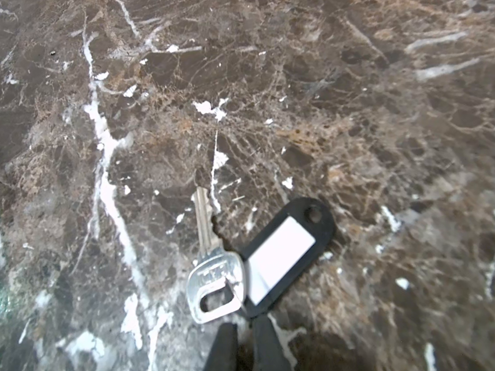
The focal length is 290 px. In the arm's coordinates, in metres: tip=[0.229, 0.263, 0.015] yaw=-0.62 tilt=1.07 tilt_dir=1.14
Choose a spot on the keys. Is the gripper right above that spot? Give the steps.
Keys: pixel (220, 269)
Going straight down, the gripper lands at: (250, 339)
Gap right in the picture ≈ -0.011 m
Gap up in the picture ≈ 0.022 m
Picture right, in the arm's axes = (cos(yaw), sin(yaw)) = (cos(-0.62), sin(-0.62)) = (0.814, -0.581)
Picture up, in the arm's axes = (-sin(yaw), cos(yaw)) = (0.581, 0.814)
Move = gap right × picture right + gap up × picture up = -0.011 × (0.814, -0.581) + 0.022 × (0.581, 0.814) = (0.004, 0.024) m
Goal = tip + move = (0.229, 0.263) + (0.004, 0.024) = (0.233, 0.287) m
Distance to move = √(0.004² + 0.024²) = 0.024 m
Lined up (within 0.02 m)? 0.024 ≥ 0.02, so no
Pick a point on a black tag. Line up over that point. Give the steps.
Black tag: pixel (318, 212)
Going straight down, the gripper lands at: (250, 339)
Gap right in the picture ≈ 0.028 m
Gap up in the picture ≈ 0.038 m
Picture right, in the arm's axes = (cos(yaw), sin(yaw)) = (cos(-0.62), sin(-0.62)) = (0.814, -0.581)
Picture up, in the arm's axes = (-sin(yaw), cos(yaw)) = (0.581, 0.814)
Move = gap right × picture right + gap up × picture up = 0.028 × (0.814, -0.581) + 0.038 × (0.581, 0.814) = (0.045, 0.015) m
Goal = tip + move = (0.229, 0.263) + (0.045, 0.015) = (0.274, 0.278) m
Distance to move = √(0.045² + 0.015²) = 0.047 m
Already lined up (within 0.02 m)? 0.047 ≥ 0.02, so no
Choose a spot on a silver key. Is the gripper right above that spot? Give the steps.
Silver key: pixel (202, 214)
Going straight down, the gripper lands at: (250, 339)
Gap right in the picture ≈ -0.021 m
Gap up in the picture ≈ 0.045 m
Picture right, in the arm's axes = (cos(yaw), sin(yaw)) = (cos(-0.62), sin(-0.62)) = (0.814, -0.581)
Picture up, in the arm's axes = (-sin(yaw), cos(yaw)) = (0.581, 0.814)
Move = gap right × picture right + gap up × picture up = -0.021 × (0.814, -0.581) + 0.045 × (0.581, 0.814) = (0.009, 0.049) m
Goal = tip + move = (0.229, 0.263) + (0.009, 0.049) = (0.238, 0.312) m
Distance to move = √(0.009² + 0.049²) = 0.050 m
Lined up (within 0.02 m)? 0.050 ≥ 0.02, so no
